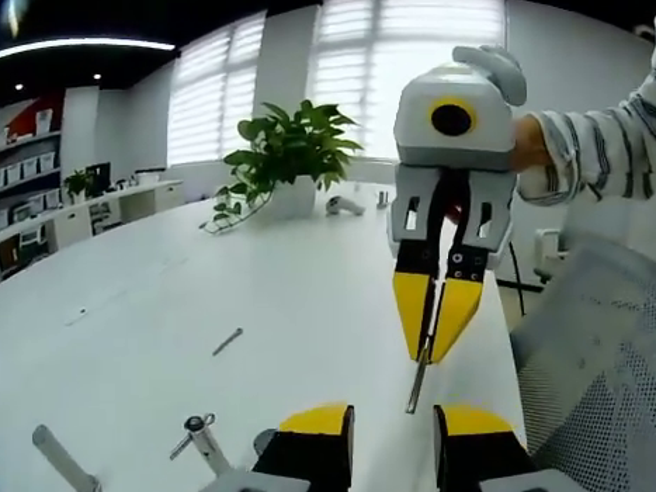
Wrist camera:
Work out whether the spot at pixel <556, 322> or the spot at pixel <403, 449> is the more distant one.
That would be the spot at pixel <556, 322>.
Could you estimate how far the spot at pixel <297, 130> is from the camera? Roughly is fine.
Approximately 34 inches.
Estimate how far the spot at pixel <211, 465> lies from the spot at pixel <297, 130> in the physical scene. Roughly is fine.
~34 inches
